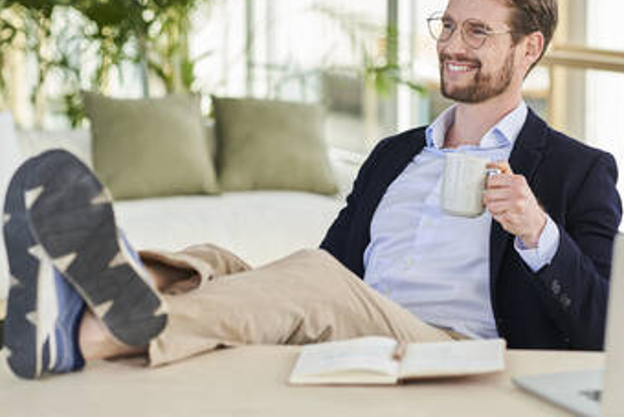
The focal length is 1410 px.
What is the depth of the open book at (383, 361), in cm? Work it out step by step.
Endpoints: (296, 360), (505, 360)
Actual size ≈ 27.3 cm
Apparent size = 505 - 296 = 209 px
Distance from the camera = focal length × actual size / apparent size = 1410 × 27.3 / 209 = 184.2 cm
